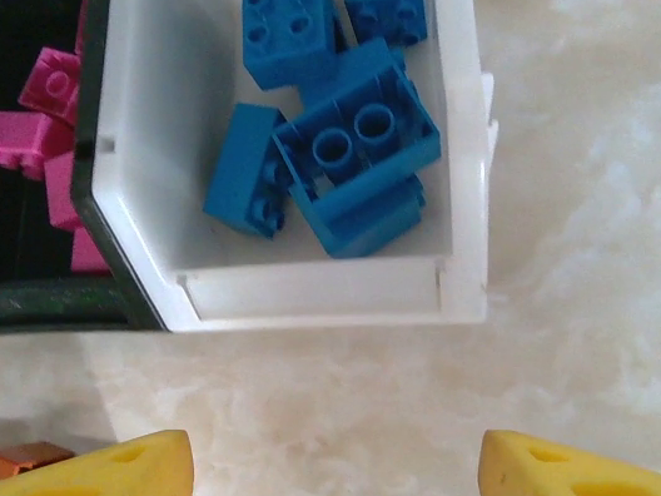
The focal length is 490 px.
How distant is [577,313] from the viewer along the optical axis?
18.6cm

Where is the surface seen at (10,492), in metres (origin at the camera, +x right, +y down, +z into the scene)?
(-0.044, 0.034, 0.066)

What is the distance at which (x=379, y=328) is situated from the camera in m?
0.204

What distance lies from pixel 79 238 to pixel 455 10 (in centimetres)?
17.1

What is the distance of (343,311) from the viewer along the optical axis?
17.4 cm

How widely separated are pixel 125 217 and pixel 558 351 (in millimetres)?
163

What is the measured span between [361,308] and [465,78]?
81 millimetres

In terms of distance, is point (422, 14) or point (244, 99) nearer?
point (422, 14)

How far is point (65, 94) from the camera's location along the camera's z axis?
0.244 m

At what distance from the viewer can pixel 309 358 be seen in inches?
8.20

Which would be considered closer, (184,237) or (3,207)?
(184,237)

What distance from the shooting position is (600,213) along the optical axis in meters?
0.192

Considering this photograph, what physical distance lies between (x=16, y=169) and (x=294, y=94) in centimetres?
15.4

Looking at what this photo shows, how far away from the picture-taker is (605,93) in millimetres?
202

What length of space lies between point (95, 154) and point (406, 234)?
120mm

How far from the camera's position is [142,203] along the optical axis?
166 mm

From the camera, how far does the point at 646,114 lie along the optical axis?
0.196m

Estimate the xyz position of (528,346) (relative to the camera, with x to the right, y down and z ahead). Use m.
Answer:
(0.077, 0.038, 0.188)

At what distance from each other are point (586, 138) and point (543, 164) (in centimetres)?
2.0

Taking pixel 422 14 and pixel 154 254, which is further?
pixel 422 14

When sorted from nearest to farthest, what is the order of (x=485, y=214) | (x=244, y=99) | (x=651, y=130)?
(x=485, y=214)
(x=651, y=130)
(x=244, y=99)

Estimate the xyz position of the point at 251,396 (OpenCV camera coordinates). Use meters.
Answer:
(-0.034, 0.064, 0.211)

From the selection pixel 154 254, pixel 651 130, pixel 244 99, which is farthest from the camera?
pixel 244 99
